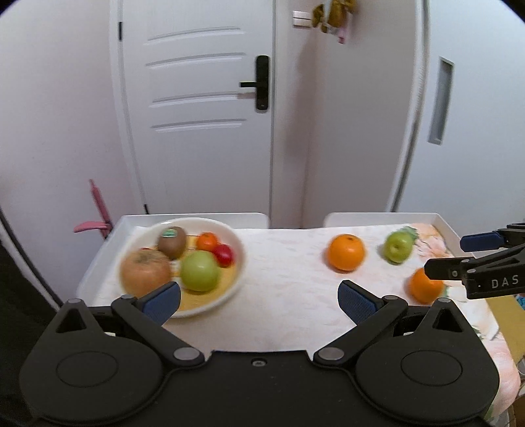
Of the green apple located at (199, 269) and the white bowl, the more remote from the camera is the white bowl.
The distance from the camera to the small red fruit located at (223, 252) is 0.347 meters.
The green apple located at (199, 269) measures 0.049 meters across.
